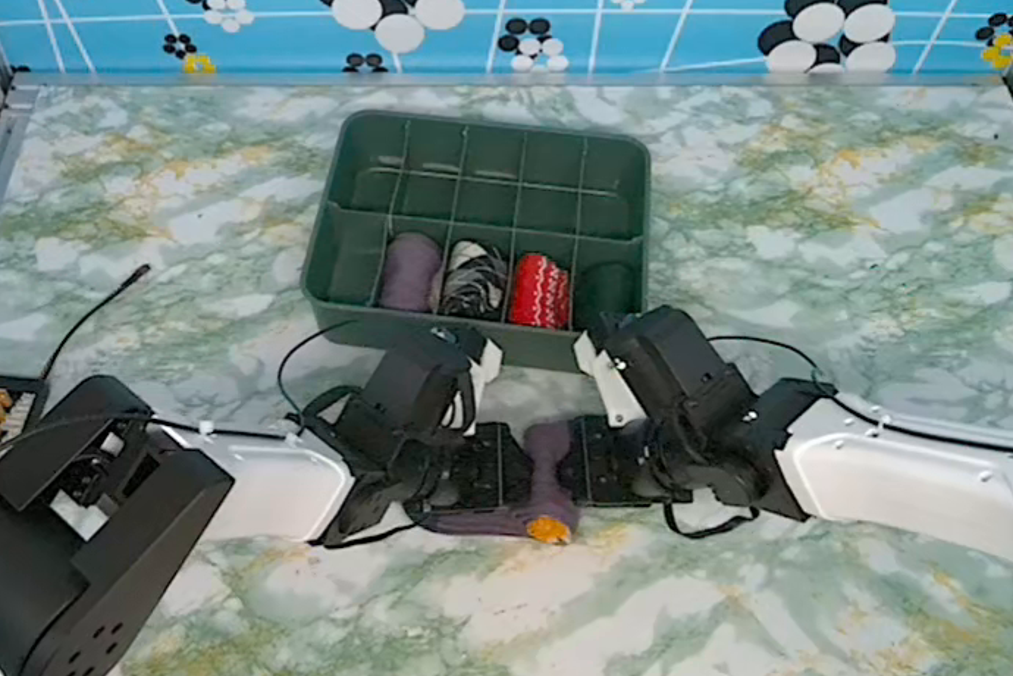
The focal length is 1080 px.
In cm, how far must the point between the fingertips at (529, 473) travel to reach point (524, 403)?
7.5
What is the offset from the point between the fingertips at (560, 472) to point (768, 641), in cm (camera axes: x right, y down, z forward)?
15.6, 11.5, -5.9
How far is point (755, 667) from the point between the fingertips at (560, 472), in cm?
20.6
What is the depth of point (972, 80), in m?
1.251
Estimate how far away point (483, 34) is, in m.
1.221
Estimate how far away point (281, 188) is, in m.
1.134
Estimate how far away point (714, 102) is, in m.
1.203
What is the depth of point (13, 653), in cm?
46.6
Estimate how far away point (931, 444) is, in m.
0.570
